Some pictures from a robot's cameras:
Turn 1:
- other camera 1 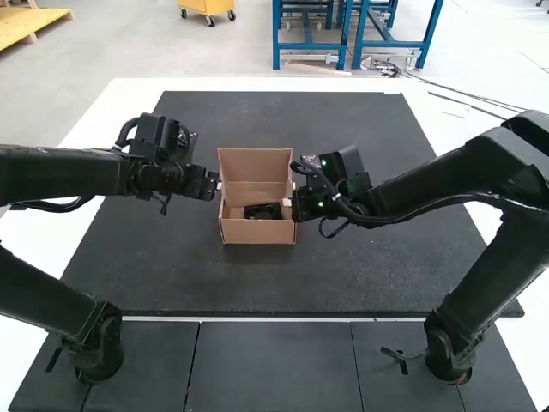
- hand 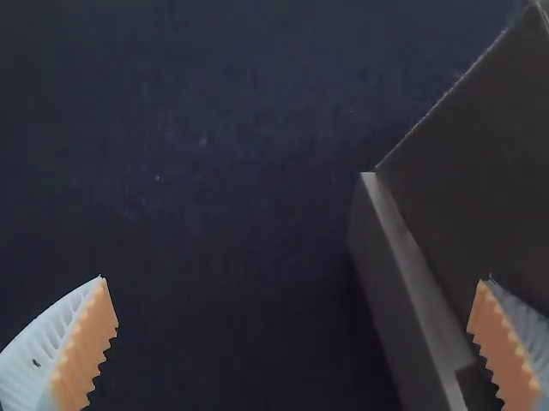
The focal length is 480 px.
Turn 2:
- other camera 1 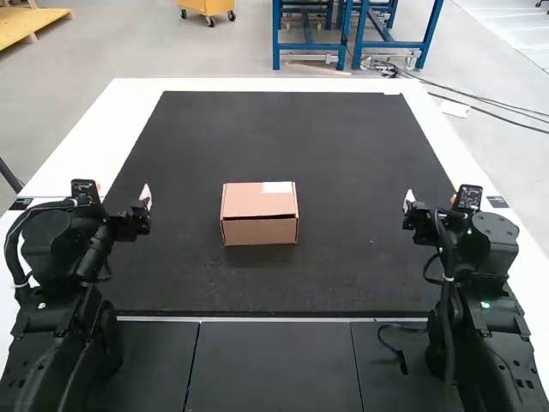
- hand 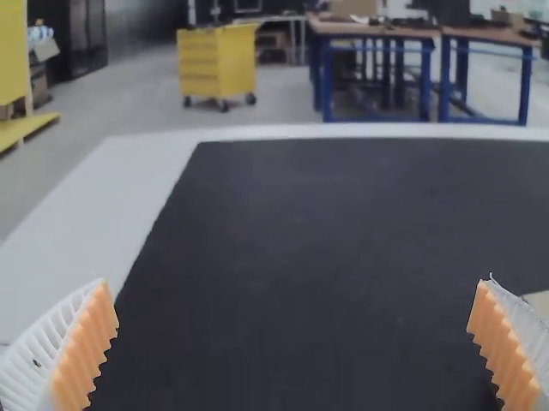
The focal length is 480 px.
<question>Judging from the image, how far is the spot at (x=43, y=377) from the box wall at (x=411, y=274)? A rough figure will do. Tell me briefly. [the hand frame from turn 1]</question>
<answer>approx 5 inches</answer>
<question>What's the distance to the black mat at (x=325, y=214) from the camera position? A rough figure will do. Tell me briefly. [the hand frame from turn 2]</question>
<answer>Roughly 25 inches from the viewpoint.</answer>
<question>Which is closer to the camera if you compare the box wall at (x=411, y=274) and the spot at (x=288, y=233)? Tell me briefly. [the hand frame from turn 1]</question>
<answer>The box wall at (x=411, y=274) is the nearer one.</answer>
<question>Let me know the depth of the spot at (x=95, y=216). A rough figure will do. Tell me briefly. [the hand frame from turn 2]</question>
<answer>Roughly 25 inches.</answer>
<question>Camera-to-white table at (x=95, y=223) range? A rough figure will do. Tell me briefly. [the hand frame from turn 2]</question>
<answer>Looks like 25 inches.</answer>
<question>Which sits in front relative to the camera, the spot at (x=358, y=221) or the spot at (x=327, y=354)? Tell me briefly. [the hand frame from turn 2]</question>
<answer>The spot at (x=327, y=354) is in front.</answer>
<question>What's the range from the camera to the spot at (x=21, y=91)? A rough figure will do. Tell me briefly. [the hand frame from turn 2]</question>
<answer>It's about 167 inches away.</answer>
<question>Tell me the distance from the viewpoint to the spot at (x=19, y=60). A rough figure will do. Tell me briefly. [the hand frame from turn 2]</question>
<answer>Its depth is about 162 inches.</answer>
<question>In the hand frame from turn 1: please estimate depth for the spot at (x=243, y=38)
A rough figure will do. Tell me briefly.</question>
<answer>Close to 13 inches.</answer>
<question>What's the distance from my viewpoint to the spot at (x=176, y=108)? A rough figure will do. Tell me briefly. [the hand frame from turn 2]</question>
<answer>Estimated at 183 inches.</answer>
